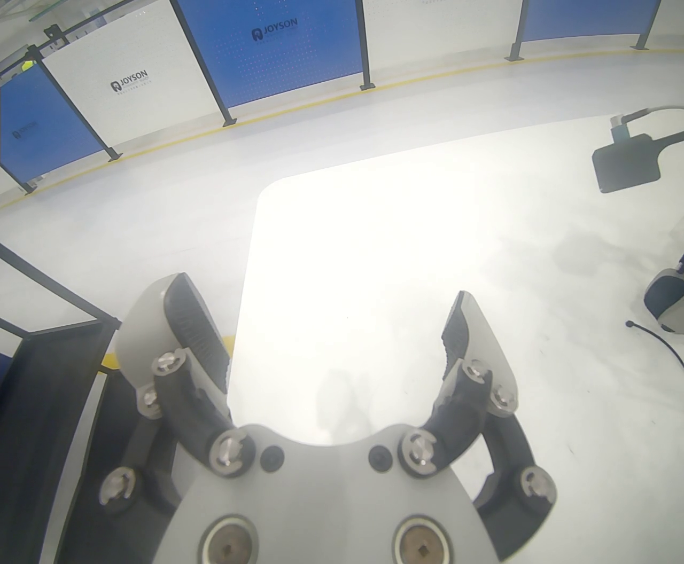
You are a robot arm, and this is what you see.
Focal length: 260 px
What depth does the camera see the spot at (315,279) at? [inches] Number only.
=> 12.5
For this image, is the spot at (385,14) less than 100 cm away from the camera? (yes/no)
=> no
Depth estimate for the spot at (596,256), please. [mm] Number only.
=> 257
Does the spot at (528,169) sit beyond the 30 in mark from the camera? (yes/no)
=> no
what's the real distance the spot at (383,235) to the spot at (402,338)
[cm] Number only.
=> 14.5
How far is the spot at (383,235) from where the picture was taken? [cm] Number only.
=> 33.6
